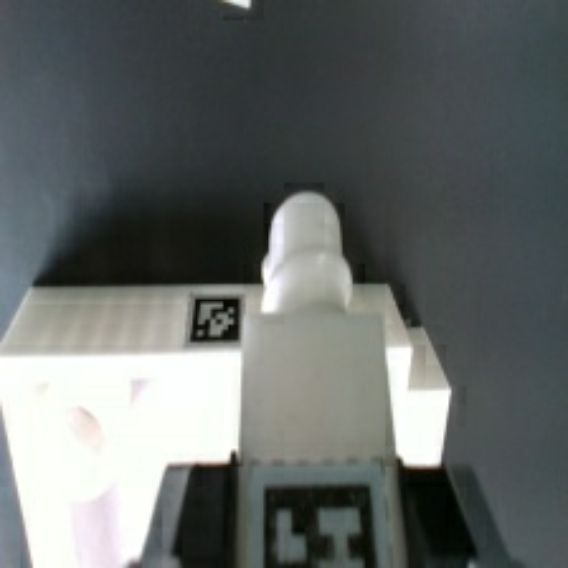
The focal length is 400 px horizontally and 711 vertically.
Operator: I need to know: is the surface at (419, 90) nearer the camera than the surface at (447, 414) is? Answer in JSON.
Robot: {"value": true}
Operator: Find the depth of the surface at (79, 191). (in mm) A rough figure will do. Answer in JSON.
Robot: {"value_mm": 168}
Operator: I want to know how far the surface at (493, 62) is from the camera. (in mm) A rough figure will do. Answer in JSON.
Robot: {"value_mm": 173}
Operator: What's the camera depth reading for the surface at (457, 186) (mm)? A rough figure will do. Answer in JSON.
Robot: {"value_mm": 186}
